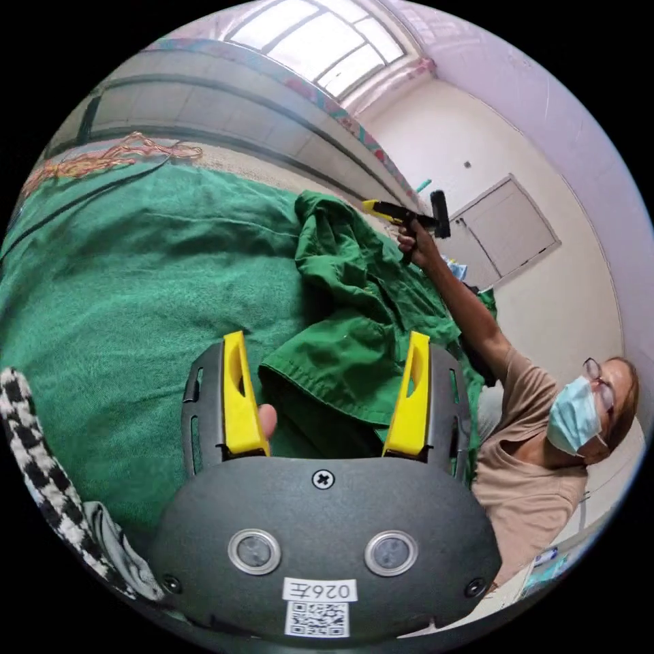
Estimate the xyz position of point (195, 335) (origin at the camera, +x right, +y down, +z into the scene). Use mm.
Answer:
(-138, 2, 170)

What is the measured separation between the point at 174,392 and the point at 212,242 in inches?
8.07

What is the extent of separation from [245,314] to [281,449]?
15.8 centimetres

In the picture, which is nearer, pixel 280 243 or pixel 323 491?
pixel 323 491

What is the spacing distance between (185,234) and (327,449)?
1.083 ft

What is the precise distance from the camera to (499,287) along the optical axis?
2.194m

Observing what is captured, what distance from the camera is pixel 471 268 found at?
239.9cm

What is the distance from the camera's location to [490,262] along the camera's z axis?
2172mm

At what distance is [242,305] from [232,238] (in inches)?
4.77

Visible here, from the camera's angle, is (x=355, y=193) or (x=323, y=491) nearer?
(x=323, y=491)

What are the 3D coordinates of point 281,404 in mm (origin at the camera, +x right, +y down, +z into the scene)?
(-51, 75, 192)

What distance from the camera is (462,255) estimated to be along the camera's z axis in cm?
242.9

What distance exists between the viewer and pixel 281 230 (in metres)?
0.330

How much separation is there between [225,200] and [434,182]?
3529 mm

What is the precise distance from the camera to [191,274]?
193 millimetres

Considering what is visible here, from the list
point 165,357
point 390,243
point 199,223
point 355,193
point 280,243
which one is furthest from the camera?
point 355,193

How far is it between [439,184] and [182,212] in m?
3.596

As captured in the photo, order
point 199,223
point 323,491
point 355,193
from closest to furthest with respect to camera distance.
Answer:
point 323,491 → point 199,223 → point 355,193

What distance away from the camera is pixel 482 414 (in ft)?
2.101

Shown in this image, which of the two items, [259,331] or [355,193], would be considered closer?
[259,331]

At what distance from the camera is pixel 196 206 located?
214 millimetres

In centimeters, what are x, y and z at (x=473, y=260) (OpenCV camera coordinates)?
(222.1, -112.6, 233.6)

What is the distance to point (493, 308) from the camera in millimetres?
1023
